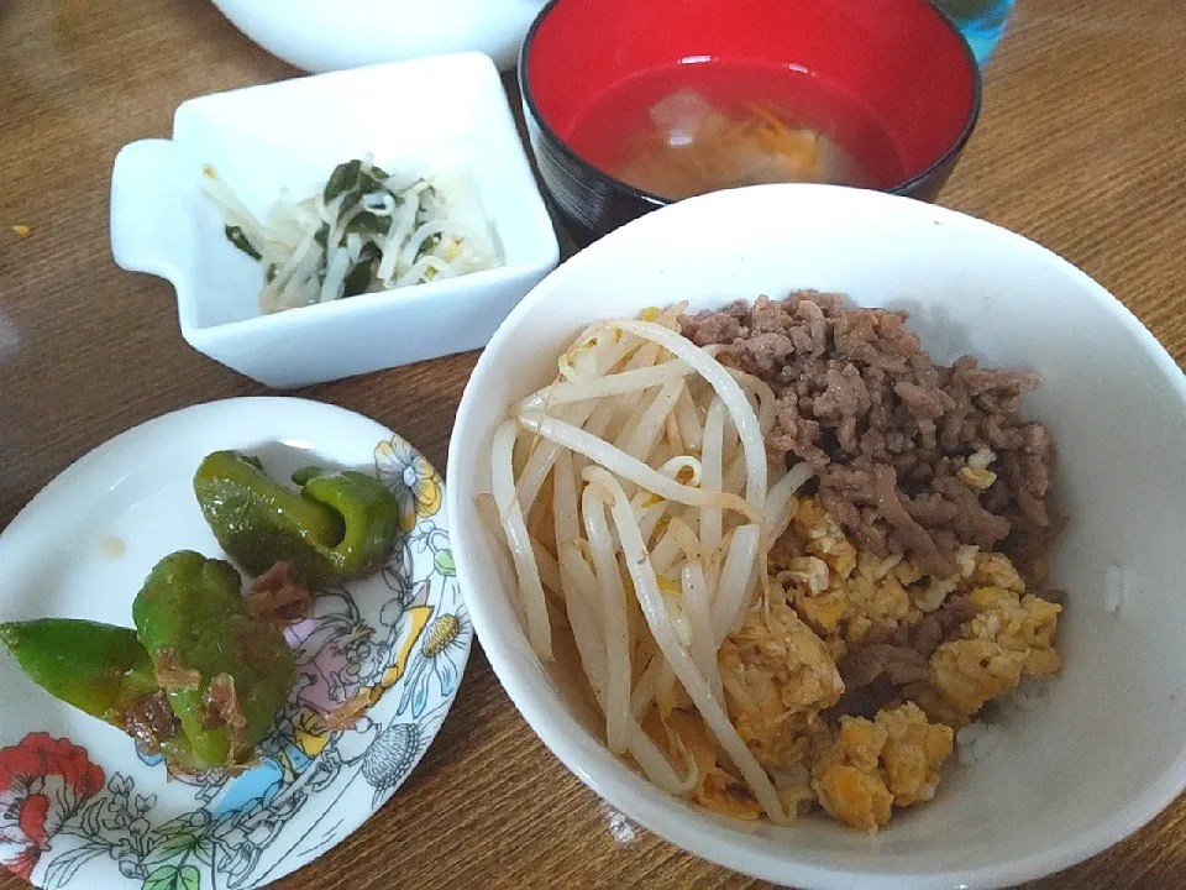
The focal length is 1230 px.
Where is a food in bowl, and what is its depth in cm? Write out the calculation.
Position in the image: (780, 549)
Edge pixels: (503, 425), (1056, 668)
Span in the image = √((1056 − 503)² + (668 − 425)²) = 604 px
Physical span ≈ 12.6 cm
Distance from the camera = focal length × physical span / span in the image = 1230 × 12.6 / 604 = 25.7 cm
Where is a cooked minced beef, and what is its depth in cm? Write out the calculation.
Position in the image: (896, 428)
Edge pixels: (725, 309), (1048, 539)
Span in the image = √((1048 − 725)² + (539 − 309)²) = 397 px
Physical span ≈ 8.5 cm
Distance from the camera = focal length × physical span / span in the image = 1230 × 8.5 / 397 = 26.3 cm
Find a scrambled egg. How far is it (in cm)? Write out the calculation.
Position in the image: (811, 679)
Edge pixels: (699, 764), (1022, 586)
Span in the image = √((1022 − 699)² + (764 − 586)²) = 369 px
Physical span ≈ 7.4 cm
Distance from the camera = focal length × physical span / span in the image = 1230 × 7.4 / 369 = 24.7 cm
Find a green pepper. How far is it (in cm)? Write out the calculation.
Position in the image: (211, 656)
Edge pixels: (174, 555), (248, 758)
Span in the image = √((248 − 174)² + (758 − 555)²) = 216 px
Physical span ≈ 4.8 cm
Distance from the camera = focal length × physical span / span in the image = 1230 × 4.8 / 216 = 27.3 cm
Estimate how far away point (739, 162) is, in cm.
33.8
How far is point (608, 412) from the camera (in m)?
0.272
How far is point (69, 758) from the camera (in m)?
0.276
